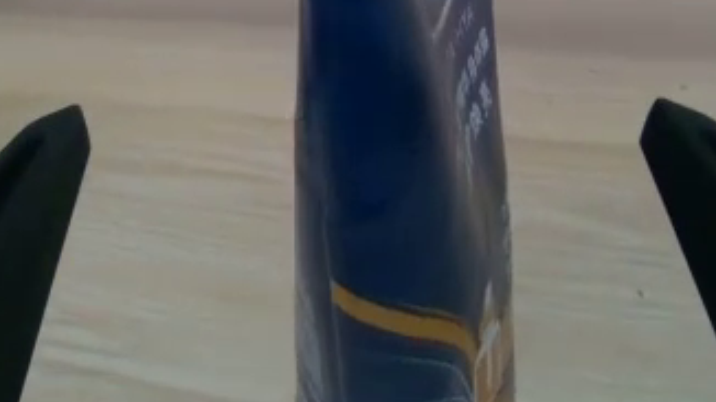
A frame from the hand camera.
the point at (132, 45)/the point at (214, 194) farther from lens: The point at (132, 45)
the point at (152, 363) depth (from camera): 25.5 centimeters
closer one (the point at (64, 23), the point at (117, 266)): The point at (117, 266)
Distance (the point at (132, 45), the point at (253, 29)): 7.5 centimeters
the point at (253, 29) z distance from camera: 43.1 centimeters
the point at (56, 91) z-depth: 39.6 centimeters
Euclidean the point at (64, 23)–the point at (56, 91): 8.7 centimeters
